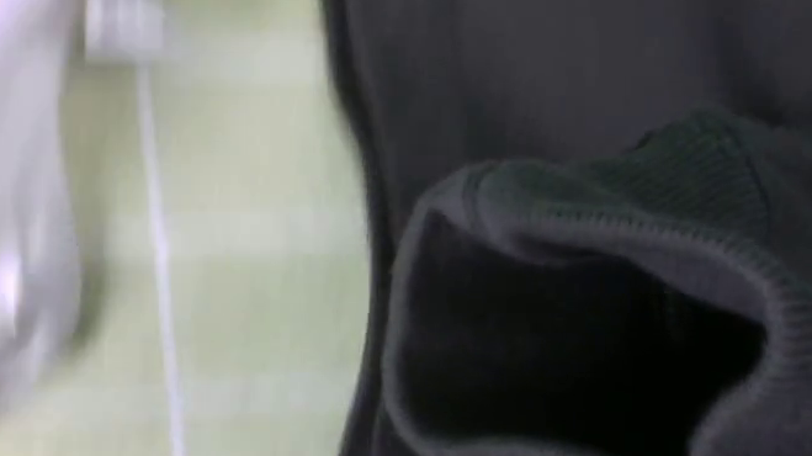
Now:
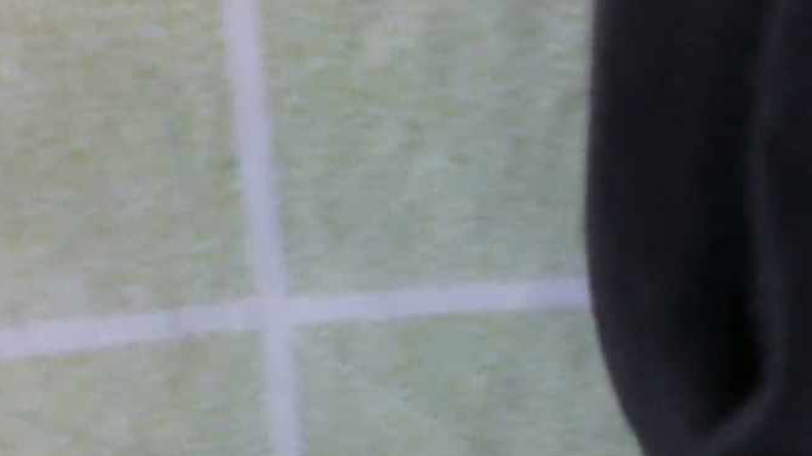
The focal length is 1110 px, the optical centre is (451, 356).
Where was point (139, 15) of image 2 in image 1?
out of view
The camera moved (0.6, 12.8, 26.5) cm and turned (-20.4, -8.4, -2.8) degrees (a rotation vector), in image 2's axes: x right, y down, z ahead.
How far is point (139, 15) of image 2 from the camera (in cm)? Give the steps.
In image 1: out of view, so can't triangulate
Estimated depth ≈ 8.4 cm
